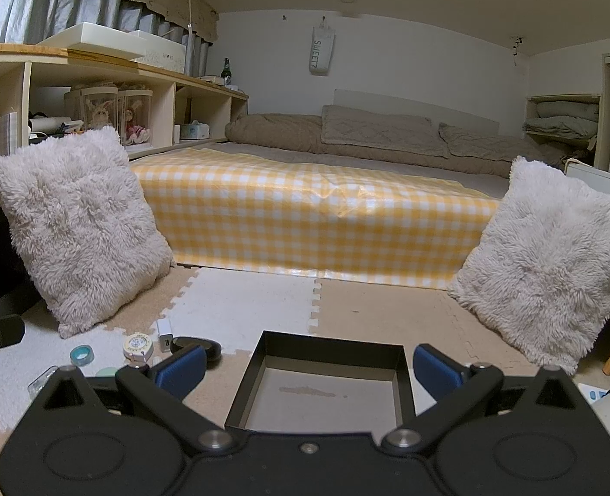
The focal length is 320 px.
| the spot at <527, 330> z distance from camera | 47.7 centimeters |
| the spot at <406, 200>/the spot at <515, 107> farther from lens | the spot at <515, 107> |
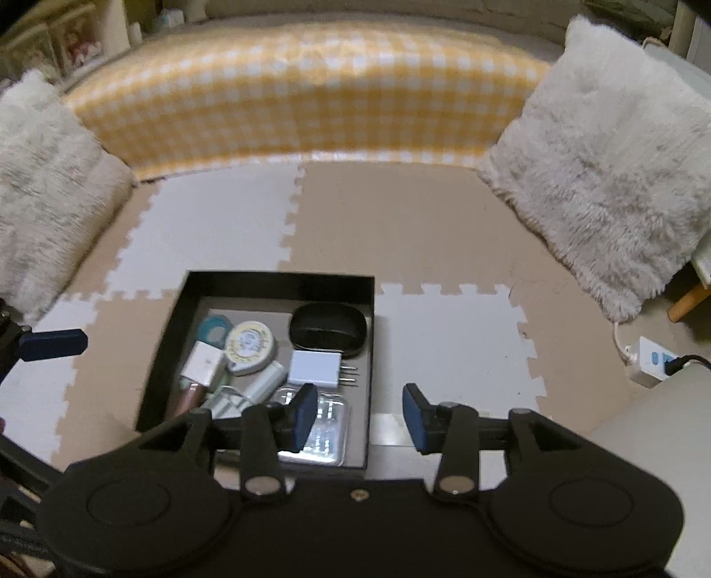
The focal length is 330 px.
| the box at pixel <187, 293> z distance from camera | 31.0 centimeters |
| the foam mat at pixel <445, 338>/the white charger at pixel <314, 368> farther from lens | the foam mat |
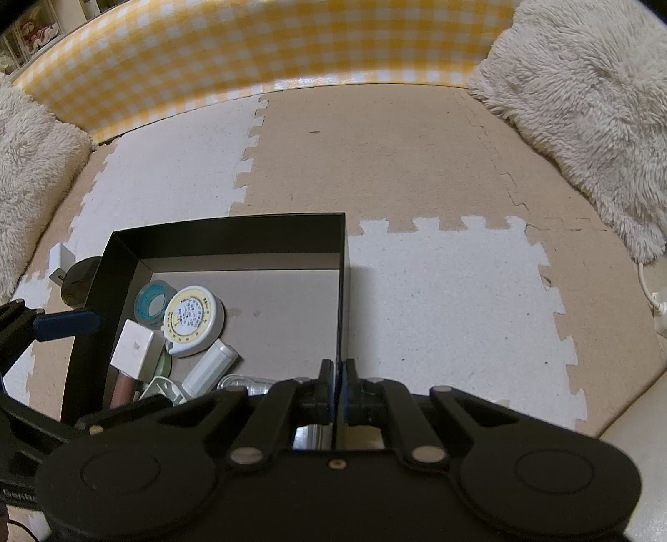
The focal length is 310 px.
| the spot at <420, 269> z distance from camera | 24.7 centimeters |
| the spot at <246, 135>/the spot at <578, 277> farther from lens | the spot at <246, 135> |
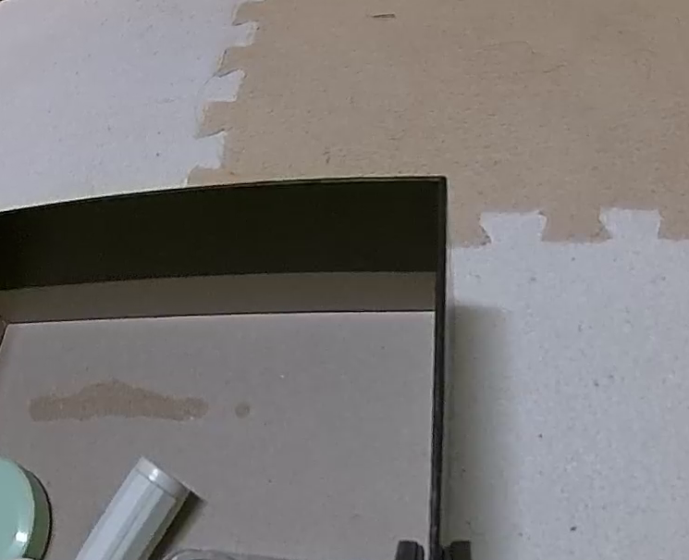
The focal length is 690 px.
| the box at pixel <166, 227> z distance from camera | 21.9 centimeters |
| the spot at <100, 6>/the spot at <119, 102> farther from lens | the spot at <100, 6> |
